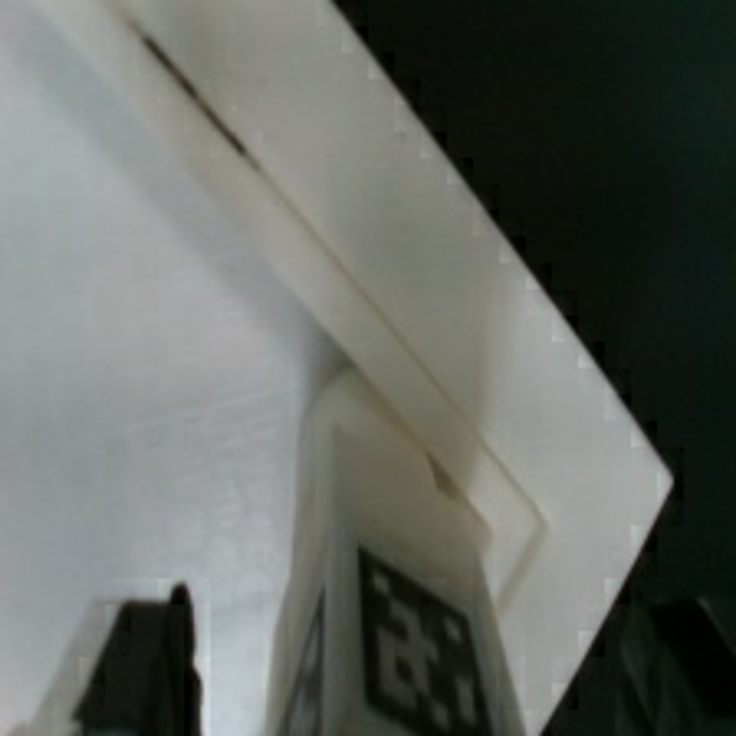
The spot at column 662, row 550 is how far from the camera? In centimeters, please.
14.9
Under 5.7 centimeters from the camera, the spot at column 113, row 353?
No.
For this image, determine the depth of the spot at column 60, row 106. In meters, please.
0.112
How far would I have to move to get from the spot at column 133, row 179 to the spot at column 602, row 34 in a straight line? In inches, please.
4.3
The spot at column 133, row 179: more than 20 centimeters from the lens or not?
No.
